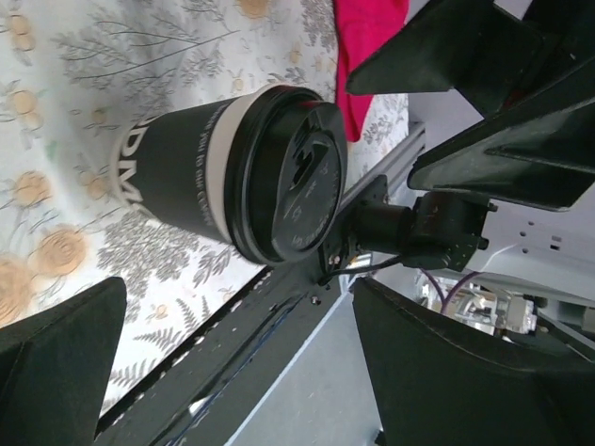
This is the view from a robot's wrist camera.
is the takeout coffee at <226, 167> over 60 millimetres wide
Yes.
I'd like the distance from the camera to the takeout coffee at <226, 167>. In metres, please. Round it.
0.17 metres.
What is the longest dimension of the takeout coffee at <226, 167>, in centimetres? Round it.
11 centimetres.
